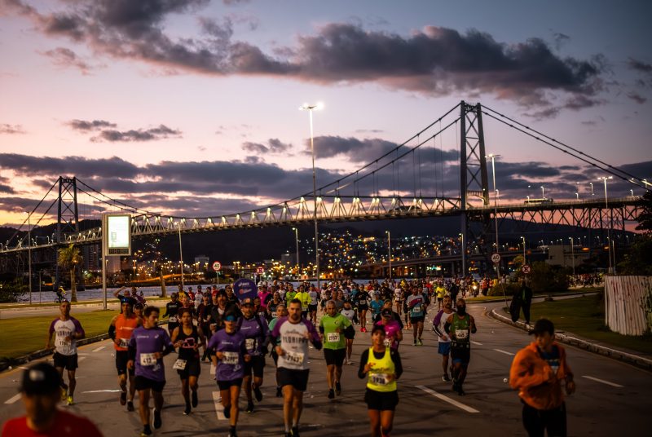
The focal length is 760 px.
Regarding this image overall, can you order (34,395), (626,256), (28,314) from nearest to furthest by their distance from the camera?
(34,395), (626,256), (28,314)

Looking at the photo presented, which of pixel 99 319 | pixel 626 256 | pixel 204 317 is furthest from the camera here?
pixel 99 319

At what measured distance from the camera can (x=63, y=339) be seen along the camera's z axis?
42.9 ft

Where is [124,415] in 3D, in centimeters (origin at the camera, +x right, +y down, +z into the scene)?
(-319, 311, 1199)

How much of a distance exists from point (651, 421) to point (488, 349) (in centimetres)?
1126

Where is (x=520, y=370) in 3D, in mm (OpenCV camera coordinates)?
(1878, 1468, 7328)

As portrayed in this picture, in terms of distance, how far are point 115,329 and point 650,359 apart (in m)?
12.4

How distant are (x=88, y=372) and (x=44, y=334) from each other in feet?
44.1

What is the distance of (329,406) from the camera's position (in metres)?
12.5

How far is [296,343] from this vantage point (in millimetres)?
10648

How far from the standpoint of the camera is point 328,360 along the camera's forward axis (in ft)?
45.5

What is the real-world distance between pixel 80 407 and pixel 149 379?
2.84m

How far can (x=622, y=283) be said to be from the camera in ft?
85.9

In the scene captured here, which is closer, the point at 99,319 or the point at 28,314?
the point at 99,319

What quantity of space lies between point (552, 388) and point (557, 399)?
125 millimetres

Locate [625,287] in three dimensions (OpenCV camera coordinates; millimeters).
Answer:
(10254, 2358, 25969)

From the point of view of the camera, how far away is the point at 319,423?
36.3 ft

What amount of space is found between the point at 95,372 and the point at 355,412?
863 centimetres

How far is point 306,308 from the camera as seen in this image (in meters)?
26.6

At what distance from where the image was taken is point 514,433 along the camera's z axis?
32.9 feet

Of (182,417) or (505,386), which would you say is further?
(505,386)

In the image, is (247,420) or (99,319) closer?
(247,420)

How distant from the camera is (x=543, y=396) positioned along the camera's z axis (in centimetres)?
729
